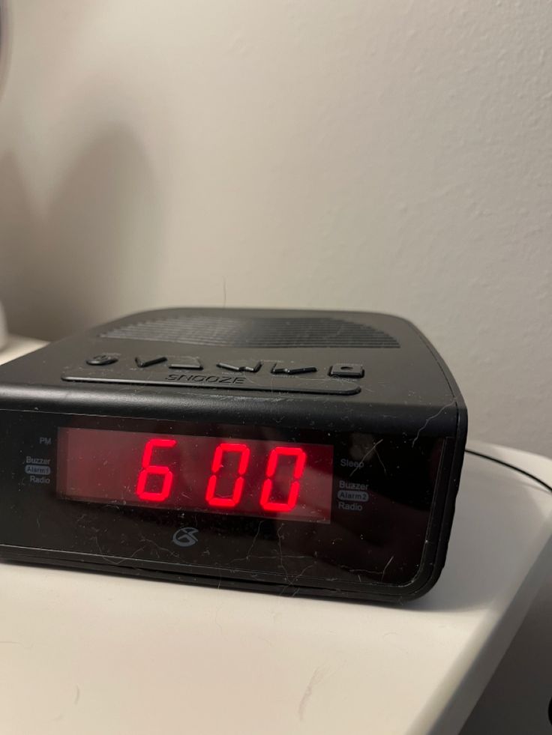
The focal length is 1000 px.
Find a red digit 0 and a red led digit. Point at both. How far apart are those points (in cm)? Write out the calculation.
Red digit 0: pixel (292, 484), depth ≈ 23.0 cm
Red led digit: pixel (216, 475), depth ≈ 23.3 cm
Offset in the image plane ≈ 1.8 cm
Depth offset = 23.3 - 23.0 = 0.3 cm
Total distance = sqrt(offset in the image plane^2 + depth offset^2) = sqrt(1.8^2 + 0.3^2) = 1.8 cm
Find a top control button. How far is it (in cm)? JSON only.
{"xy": [292, 368], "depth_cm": 24.2}
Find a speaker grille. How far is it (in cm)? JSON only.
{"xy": [256, 331], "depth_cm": 29.5}
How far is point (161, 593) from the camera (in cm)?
23.5
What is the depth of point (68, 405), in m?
0.23
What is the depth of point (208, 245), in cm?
39.0
